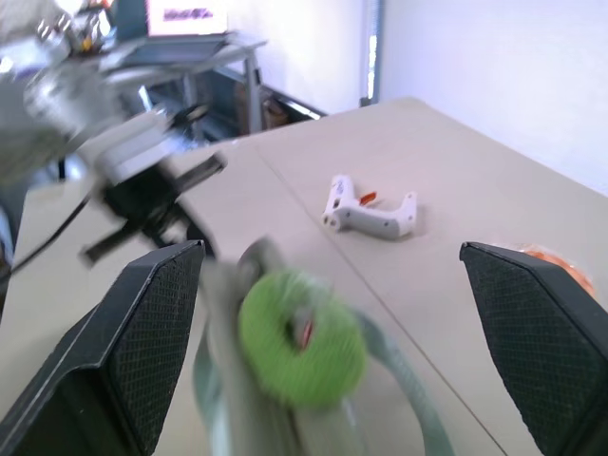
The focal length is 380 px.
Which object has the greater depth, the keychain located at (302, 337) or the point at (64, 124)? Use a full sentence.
Comparing how far the keychain located at (302, 337) and the point at (64, 124) are from the camera, the farther is the point at (64, 124).
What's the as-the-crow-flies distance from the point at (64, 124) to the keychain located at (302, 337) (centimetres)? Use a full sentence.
From the point at (64, 124) to the keychain located at (302, 337) it is 22.0 centimetres.
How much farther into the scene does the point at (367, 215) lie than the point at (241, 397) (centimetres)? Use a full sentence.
Relative to the camera, the point at (367, 215) is deeper than the point at (241, 397) by 31.0 centimetres.
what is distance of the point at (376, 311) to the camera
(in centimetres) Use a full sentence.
The depth of the point at (376, 311) is 40.3 centimetres.
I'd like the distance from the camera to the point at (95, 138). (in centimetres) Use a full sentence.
Judging by eye, the point at (95, 138) is 21.1 centimetres from the camera.
